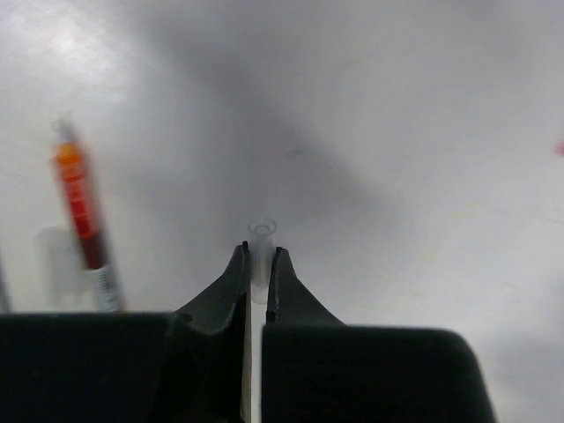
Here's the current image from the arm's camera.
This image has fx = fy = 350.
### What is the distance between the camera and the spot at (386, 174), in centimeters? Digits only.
16.6

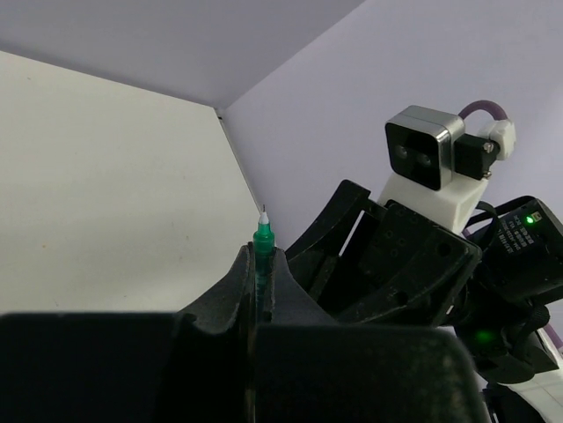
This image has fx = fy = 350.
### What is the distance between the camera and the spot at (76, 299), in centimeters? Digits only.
42.9

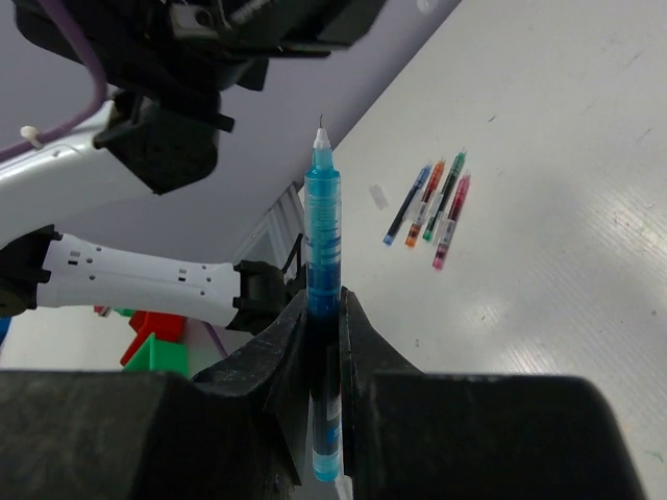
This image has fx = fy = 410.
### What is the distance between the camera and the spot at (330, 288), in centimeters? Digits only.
11.5

